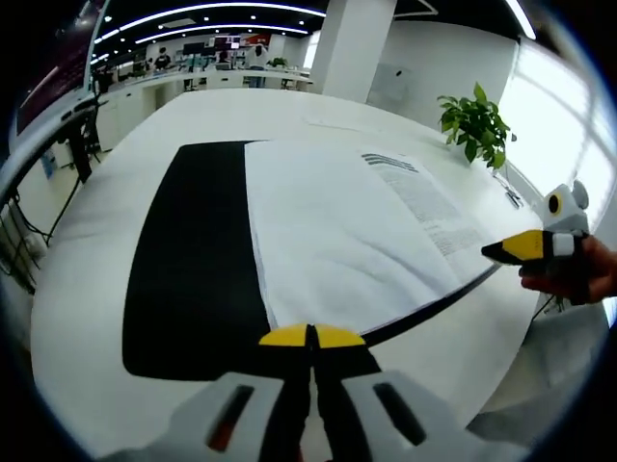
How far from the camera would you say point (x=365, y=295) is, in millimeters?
144 mm.
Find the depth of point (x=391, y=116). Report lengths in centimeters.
89.6 cm.
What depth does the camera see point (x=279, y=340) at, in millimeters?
89 mm.
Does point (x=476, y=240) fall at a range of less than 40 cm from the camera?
Yes.
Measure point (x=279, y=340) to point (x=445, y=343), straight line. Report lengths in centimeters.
14.5 cm.
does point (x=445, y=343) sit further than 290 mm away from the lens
No.
